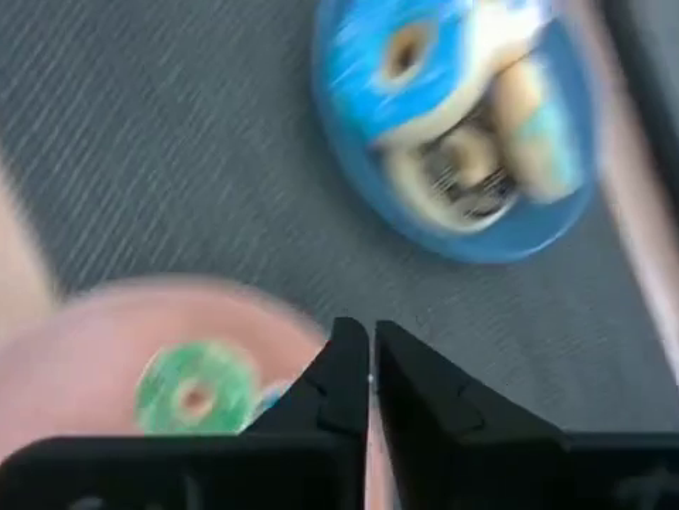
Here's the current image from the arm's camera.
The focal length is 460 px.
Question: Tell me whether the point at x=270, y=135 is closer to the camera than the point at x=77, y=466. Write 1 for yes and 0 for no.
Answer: 0

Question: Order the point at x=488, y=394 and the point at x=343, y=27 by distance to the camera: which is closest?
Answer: The point at x=488, y=394.

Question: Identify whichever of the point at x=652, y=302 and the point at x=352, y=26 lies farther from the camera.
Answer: The point at x=652, y=302.

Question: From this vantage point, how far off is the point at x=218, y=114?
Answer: 23.2 cm.

